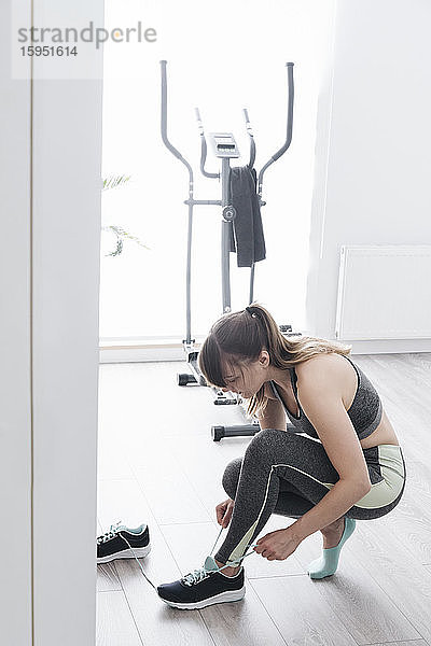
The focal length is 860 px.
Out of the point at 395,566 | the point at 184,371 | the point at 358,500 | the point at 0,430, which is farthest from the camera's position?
the point at 184,371

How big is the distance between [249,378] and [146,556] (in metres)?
0.69

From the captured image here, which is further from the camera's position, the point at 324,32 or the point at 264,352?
the point at 324,32

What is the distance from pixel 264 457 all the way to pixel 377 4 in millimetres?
2869

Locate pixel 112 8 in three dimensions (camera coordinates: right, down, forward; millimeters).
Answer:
(-467, -1431, 3920)

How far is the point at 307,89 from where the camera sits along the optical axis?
14.1 ft

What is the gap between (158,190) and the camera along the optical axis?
13.8 ft

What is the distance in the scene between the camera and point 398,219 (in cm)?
445

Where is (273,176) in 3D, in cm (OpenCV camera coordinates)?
(29, -74, 436)

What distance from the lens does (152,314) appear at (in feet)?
14.3

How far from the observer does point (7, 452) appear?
1071 mm

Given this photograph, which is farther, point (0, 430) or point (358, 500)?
point (358, 500)

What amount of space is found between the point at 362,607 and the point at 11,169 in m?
1.64

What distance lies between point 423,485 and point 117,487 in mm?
1046

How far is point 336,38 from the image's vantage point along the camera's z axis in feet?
13.6

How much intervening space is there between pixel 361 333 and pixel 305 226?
2.03 feet

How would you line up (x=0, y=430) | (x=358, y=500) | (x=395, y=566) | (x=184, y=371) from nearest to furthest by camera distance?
1. (x=0, y=430)
2. (x=358, y=500)
3. (x=395, y=566)
4. (x=184, y=371)

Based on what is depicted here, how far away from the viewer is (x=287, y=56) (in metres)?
4.19

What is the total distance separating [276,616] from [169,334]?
2.35 m

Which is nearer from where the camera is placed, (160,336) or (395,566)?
(395,566)

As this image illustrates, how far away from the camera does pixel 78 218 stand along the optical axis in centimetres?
106

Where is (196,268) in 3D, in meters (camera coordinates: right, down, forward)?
(-0.09, -0.27, 4.33)

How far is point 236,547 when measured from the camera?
2.12m
